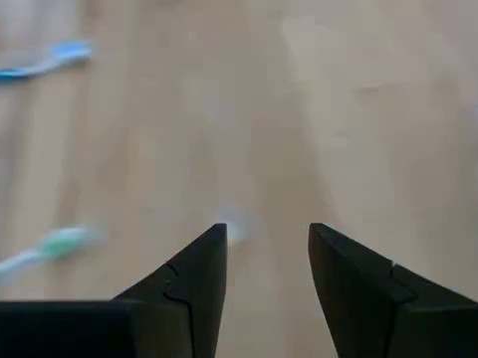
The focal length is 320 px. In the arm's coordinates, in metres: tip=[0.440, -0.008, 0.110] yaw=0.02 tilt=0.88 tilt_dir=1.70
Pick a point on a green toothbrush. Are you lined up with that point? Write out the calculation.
Green toothbrush: pixel (68, 239)
Where the gripper would land if lowered straight down: (275, 292)
Offset right in the picture ≈ -0.136 m
Offset up in the picture ≈ 0.034 m
Picture right, in the arm's axes = (cos(yaw), sin(yaw)) = (cos(0.02), sin(0.02)) = (1.000, 0.020)
Picture up, in the arm's axes = (-sin(yaw), cos(yaw)) = (-0.020, 1.000)
Move = offset right × picture right + offset up × picture up = -0.136 × (1.000, 0.020) + 0.034 × (-0.020, 1.000) = (-0.137, 0.031) m
Target = tip + move = (0.440, -0.008) + (-0.137, 0.031) = (0.303, 0.023) m
Length of the move = √((-0.137)² + 0.031²) = 0.140 m
Lined up (within 0.02 m)? 0.140 ≥ 0.02, so no
